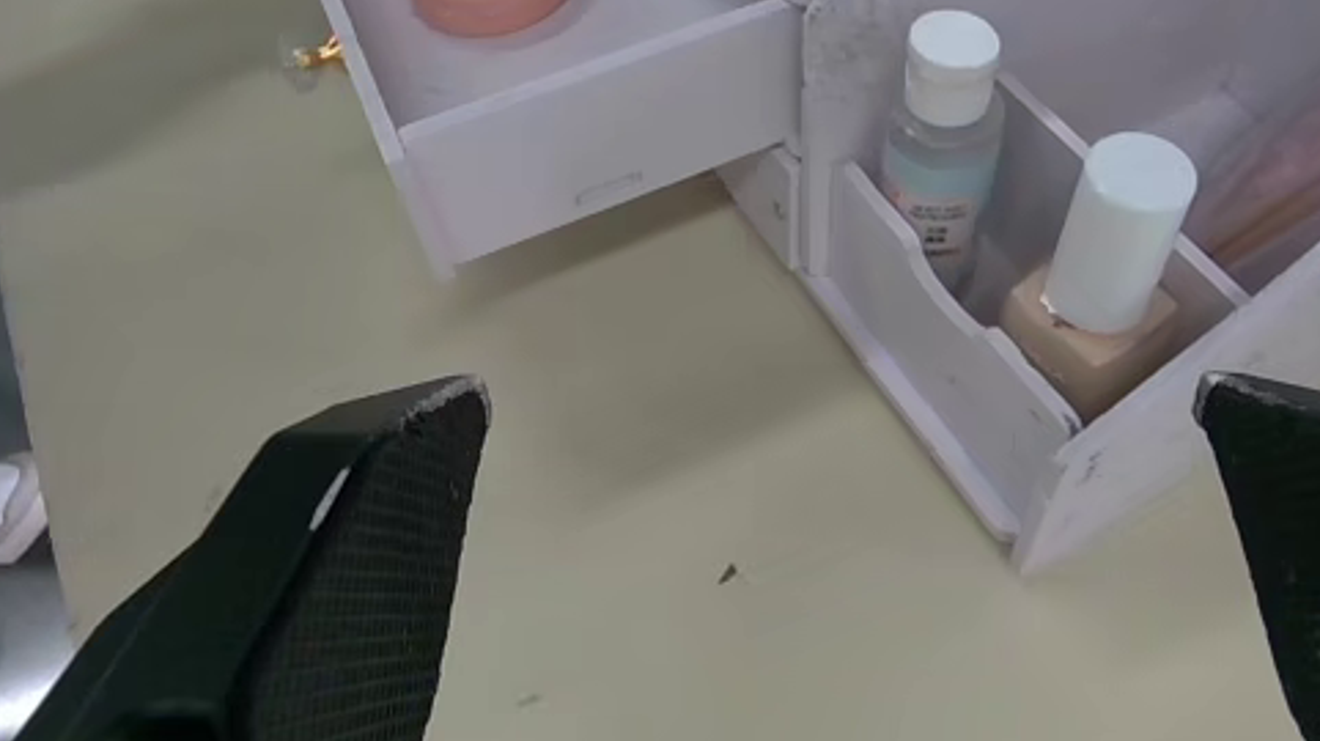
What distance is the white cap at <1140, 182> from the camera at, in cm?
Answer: 22.7 cm.
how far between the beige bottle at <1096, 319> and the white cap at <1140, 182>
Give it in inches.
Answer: 1.5 in.
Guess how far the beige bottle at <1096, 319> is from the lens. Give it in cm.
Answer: 25.4 cm.
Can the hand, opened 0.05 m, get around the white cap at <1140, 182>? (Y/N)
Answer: Y.
